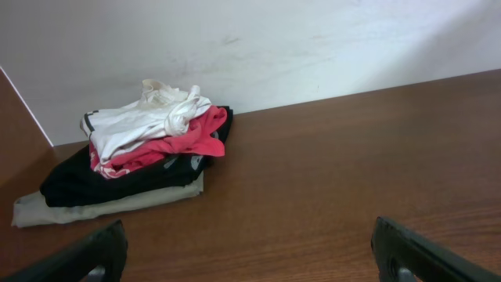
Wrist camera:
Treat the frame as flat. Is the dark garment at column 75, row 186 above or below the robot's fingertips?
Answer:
above
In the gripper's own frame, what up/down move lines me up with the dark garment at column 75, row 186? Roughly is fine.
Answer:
16cm down
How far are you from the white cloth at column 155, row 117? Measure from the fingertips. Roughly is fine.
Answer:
34cm
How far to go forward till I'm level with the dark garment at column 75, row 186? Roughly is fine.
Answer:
24cm
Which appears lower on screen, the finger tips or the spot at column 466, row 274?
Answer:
the spot at column 466, row 274
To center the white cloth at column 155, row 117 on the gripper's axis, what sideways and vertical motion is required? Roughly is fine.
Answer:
15cm left and 7cm down
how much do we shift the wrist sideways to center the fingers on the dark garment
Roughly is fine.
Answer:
27cm left
